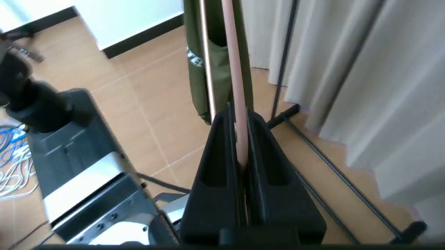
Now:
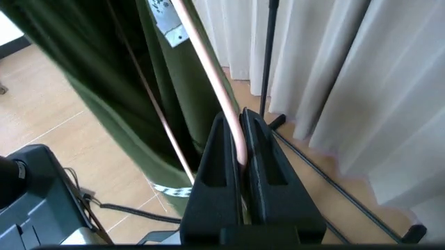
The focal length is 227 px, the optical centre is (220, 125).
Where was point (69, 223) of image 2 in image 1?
[104, 148]
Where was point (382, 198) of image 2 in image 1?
[385, 191]
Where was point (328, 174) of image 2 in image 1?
[335, 165]
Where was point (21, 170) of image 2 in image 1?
[69, 104]
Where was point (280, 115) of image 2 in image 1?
[294, 105]
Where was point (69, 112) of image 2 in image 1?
[96, 85]
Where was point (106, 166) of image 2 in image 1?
[126, 136]
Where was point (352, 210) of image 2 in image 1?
[354, 200]
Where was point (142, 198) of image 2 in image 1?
[156, 168]
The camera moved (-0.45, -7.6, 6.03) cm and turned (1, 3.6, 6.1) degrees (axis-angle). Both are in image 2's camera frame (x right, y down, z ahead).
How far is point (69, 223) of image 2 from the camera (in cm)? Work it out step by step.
Match in image 1: (104, 148)
Lens distortion: small
Without the rotation = (104, 148) rotated by (-1, -3.6, -6.1) degrees = (89, 166)
Parallax in y = 166 - 223 = -57 px
Pixels from centre = 166 - 125 = 41 px
Depth = (focal length * move down - pixels from centre * move ahead) / parallax = (227 * (-7.6) - 41 * 6.03) / (-57) = (-1725.2 - 247.23) / (-57) = -1972.43 / (-57) = 34.6 cm
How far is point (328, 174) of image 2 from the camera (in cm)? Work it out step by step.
Match in image 1: (335, 165)
Lens distortion: small
Without the rotation = (335, 165) rotated by (-1, -3.6, -6.1) degrees = (322, 156)
Parallax in y = 156 - 174 = -18 px
Pixels from centre = 156 - 125 = 31 px
Depth = (focal length * move down - pixels from centre * move ahead) / parallax = (227 * (-7.6) - 31 * 6.03) / (-18) = (-1725.2 - 186.93) / (-18) = -1912.13 / (-18) = 106.2 cm
